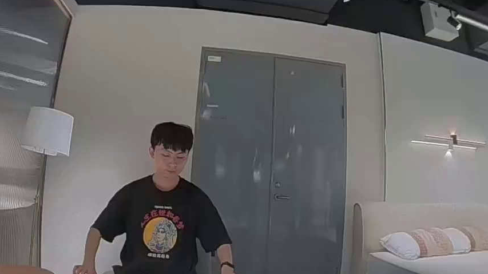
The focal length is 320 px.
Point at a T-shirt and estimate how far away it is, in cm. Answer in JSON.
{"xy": [162, 223], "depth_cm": 144.7}
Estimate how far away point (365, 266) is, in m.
2.645
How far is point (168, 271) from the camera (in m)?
1.414
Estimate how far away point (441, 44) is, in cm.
335.6
